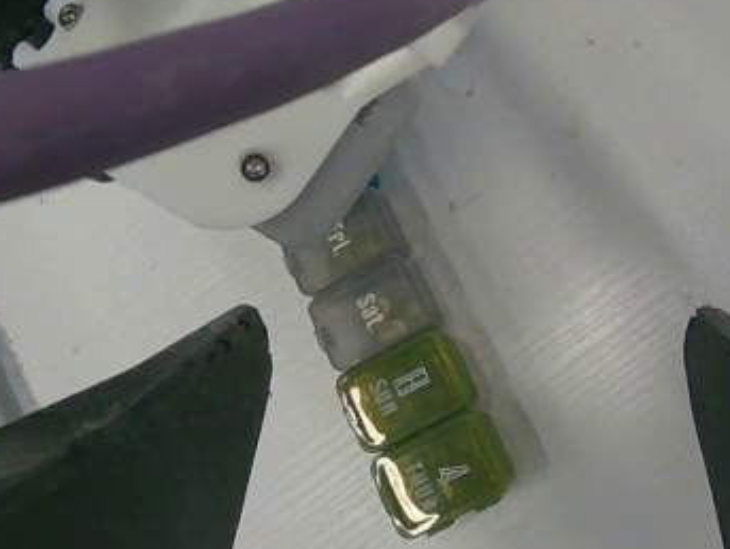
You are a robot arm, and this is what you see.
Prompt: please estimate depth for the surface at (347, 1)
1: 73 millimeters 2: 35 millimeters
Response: 1

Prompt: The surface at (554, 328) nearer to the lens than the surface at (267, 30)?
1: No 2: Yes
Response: 1

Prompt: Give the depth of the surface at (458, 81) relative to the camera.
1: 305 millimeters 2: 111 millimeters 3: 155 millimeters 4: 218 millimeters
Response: 1

